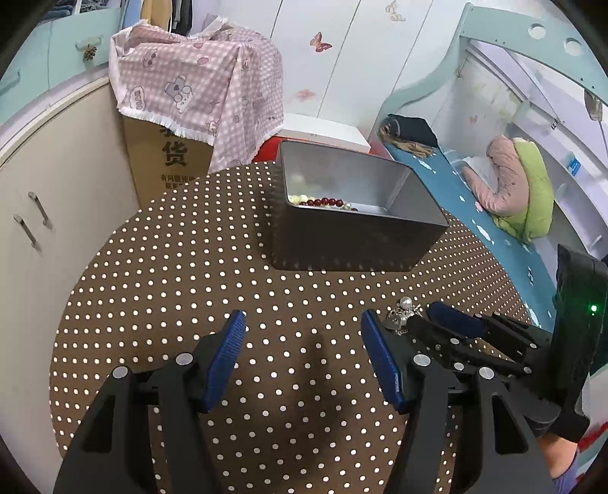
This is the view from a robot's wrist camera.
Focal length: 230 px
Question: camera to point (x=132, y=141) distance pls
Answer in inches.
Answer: 24.2 inches

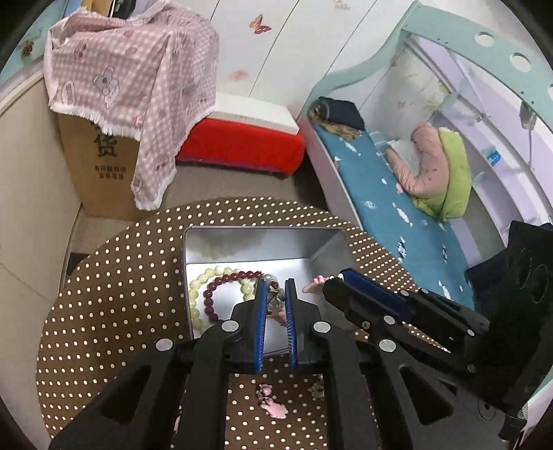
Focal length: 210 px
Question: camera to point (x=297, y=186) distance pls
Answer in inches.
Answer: 57.1 inches

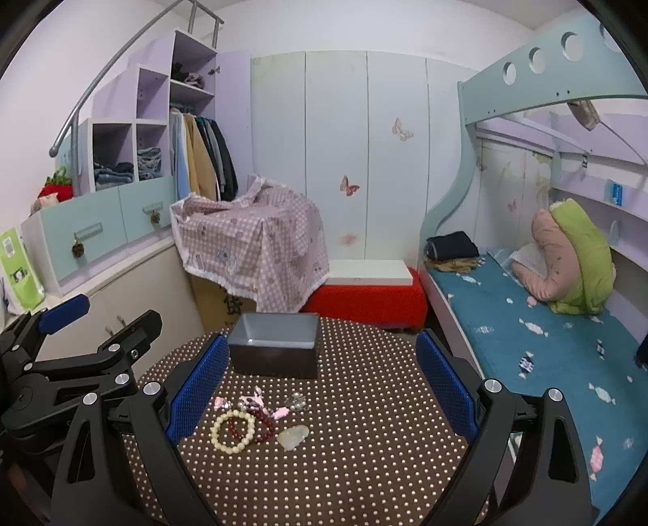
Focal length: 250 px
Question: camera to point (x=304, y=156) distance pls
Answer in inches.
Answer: 58.9 inches

